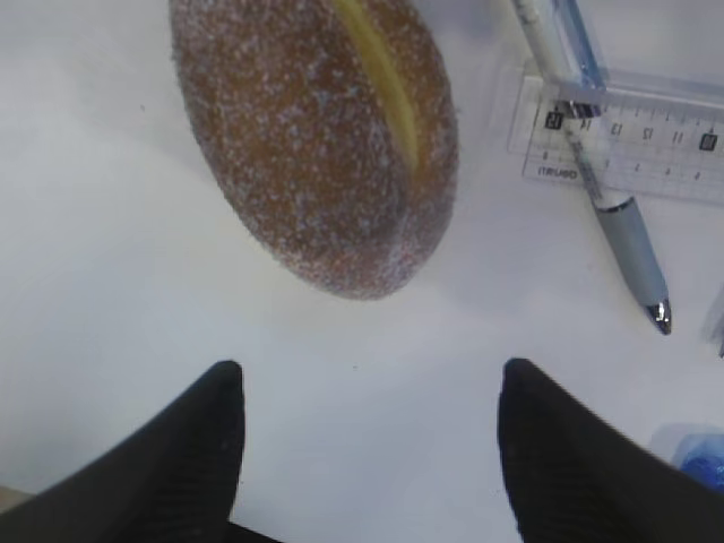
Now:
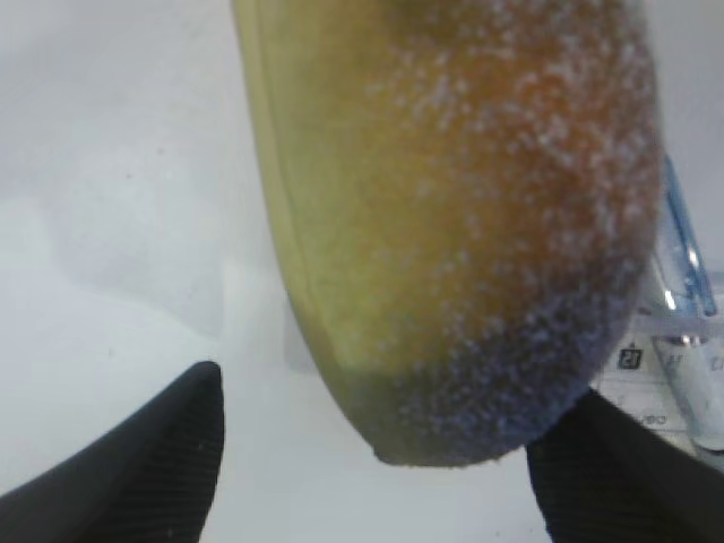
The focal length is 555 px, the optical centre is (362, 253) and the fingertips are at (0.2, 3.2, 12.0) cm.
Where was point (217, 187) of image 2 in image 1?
out of view
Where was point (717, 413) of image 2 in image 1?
[613, 173]
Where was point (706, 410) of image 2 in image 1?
[606, 167]
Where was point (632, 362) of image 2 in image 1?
[555, 123]
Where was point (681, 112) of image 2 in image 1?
out of view
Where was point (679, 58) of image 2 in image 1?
out of view
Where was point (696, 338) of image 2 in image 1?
[600, 108]
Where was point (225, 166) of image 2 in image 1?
out of view
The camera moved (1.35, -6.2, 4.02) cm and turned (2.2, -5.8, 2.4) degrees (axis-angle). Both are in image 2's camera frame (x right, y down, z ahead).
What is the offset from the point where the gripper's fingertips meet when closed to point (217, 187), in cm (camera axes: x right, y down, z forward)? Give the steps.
Match in image 1: out of view, so can't triangulate
Depth: about 13.1 cm
Right of the camera = (x - centre x) * depth / focal length = (217 - 362) * 13.1 / 555 = -3.4 cm
Down from the camera = (y - centre y) * depth / focal length = (187 - 253) * 13.1 / 555 = -1.6 cm
From the fingertips = (right, down, depth) - fingertips = (-3.4, -1.6, 13.1) - (0.2, 3.2, 12.0) = (-3.6, -4.8, 1.1) cm
Between the fingers? no
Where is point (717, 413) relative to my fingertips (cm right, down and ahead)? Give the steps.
Match in image 1: (613, 173)
Lens distortion: small
Corrected for the turn = (613, 173) rotated by (-2.2, 5.8, -2.4) degrees = (679, 179)
Disparity in y = 179 - 413 = -234 px
Pixels from centre = 179 - 253 = -74 px
Depth = (focal length * move down - pixels from centre * move ahead) / disparity = (555 * (-6.2) - (-74) * 4.02) / (-234) = (-3441 - (-297.48)) / (-234) = -3143.52 / (-234) = 13.4 cm
Right of the camera = (x - centre x) * depth / focal length = (717 - 362) * 13.4 / 555 = 8.6 cm
Down from the camera = (y - centre y) * depth / focal length = (413 - 253) * 13.4 / 555 = 3.9 cm
From the fingertips = (right, down, depth) - fingertips = (8.6, 3.9, 13.4) - (0.2, 3.2, 12.0) = (8.4, 0.7, 1.4) cm
Between the fingers? no
